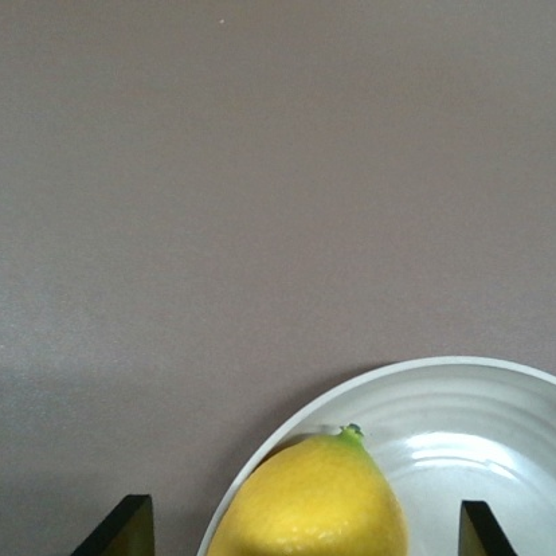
Question: What is the Euclidean distance from the gripper fingertips to the lemon?
a. 21 mm
b. 42 mm
Answer: a.

